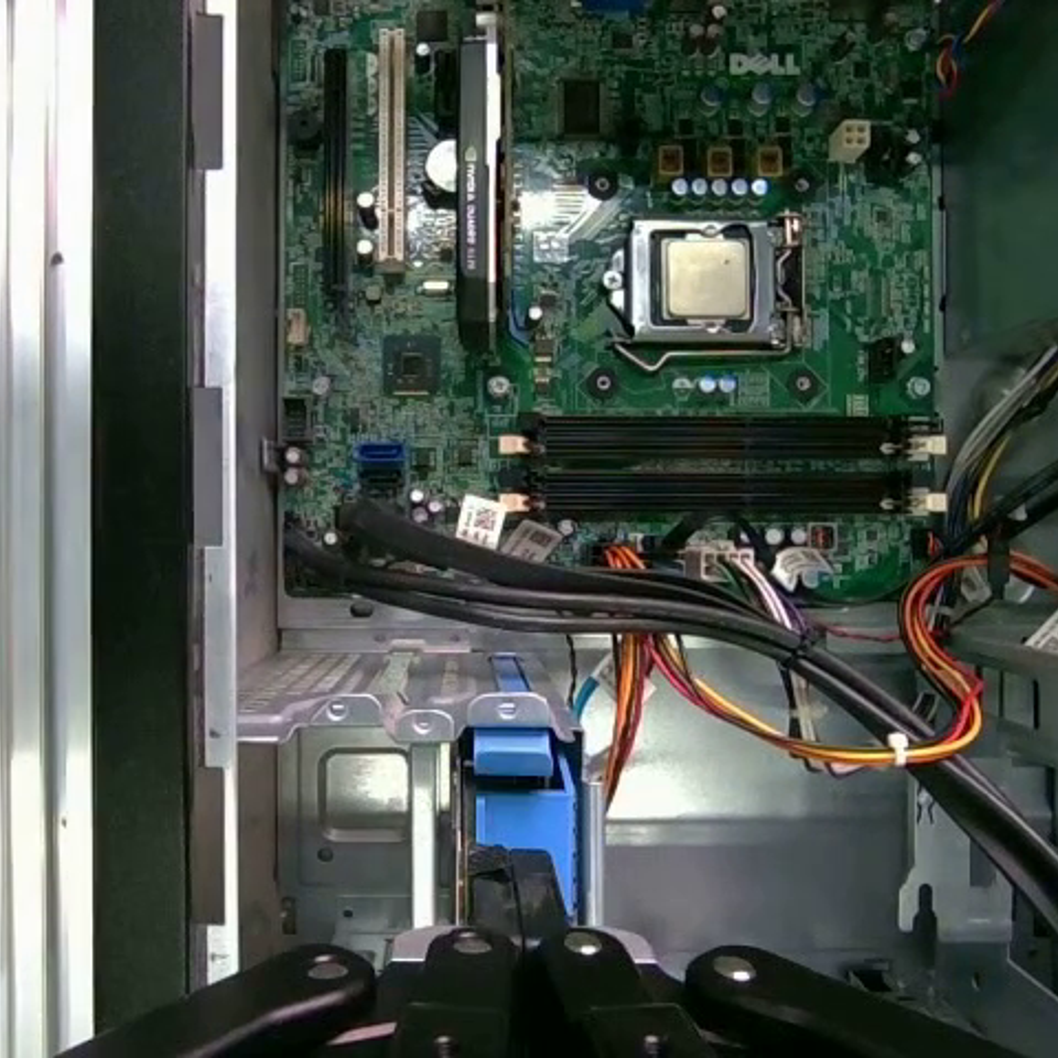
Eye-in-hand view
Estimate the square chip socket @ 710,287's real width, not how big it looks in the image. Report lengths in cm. 5.0
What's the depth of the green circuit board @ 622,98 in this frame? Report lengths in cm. 32.9
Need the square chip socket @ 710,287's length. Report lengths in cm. 7.2
